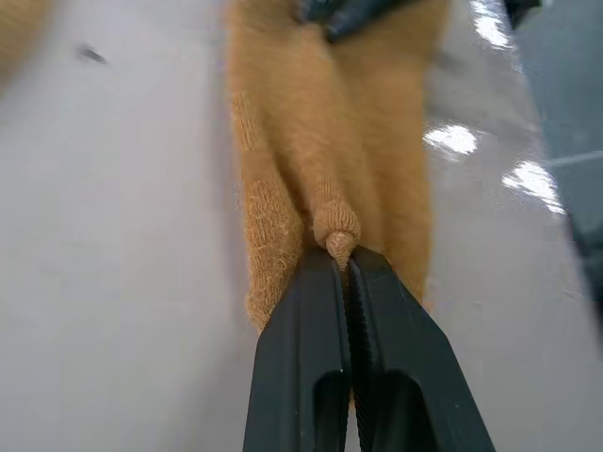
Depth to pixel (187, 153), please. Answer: 10.5 centimeters
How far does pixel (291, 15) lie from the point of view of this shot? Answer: 14.3 centimeters
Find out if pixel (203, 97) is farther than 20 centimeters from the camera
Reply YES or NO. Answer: NO
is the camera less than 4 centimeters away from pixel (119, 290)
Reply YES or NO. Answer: NO
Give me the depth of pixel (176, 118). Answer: 11.1 centimeters
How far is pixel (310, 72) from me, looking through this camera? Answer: 12.7 centimeters
